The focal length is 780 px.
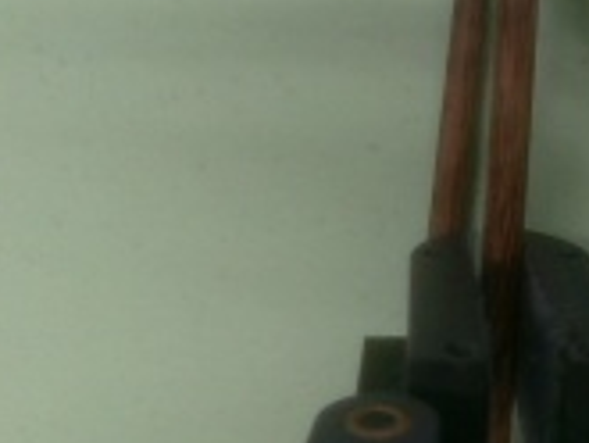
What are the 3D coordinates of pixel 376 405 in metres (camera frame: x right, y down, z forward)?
(0.008, 0.017, 0.072)

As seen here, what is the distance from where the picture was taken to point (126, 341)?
5.05 inches

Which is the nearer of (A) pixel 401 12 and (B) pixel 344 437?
(B) pixel 344 437

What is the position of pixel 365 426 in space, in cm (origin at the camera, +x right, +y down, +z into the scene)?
(0.7, 1.9, 7.0)

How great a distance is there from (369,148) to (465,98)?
0.057 ft

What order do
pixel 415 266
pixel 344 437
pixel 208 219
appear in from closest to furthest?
pixel 344 437, pixel 415 266, pixel 208 219

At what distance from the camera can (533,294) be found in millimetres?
81

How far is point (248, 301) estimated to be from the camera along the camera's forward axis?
120 millimetres

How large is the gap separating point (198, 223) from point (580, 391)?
0.07 meters

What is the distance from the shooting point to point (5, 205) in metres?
0.13

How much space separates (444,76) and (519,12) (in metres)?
0.02

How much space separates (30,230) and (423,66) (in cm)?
6.7

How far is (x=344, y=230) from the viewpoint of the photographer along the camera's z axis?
0.11 m

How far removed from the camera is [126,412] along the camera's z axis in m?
0.13

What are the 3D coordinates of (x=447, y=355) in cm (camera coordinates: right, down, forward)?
(1.5, 1.3, 7.3)

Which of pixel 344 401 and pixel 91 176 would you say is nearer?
pixel 344 401

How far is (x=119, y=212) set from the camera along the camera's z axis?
12.3cm

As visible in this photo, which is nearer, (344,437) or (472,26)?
(344,437)

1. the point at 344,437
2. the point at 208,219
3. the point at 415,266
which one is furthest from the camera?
the point at 208,219

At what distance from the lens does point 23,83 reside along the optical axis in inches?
4.86

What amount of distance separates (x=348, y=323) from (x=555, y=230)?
3.8 cm

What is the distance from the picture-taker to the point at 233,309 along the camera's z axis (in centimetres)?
12.1

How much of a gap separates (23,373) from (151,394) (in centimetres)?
2.3
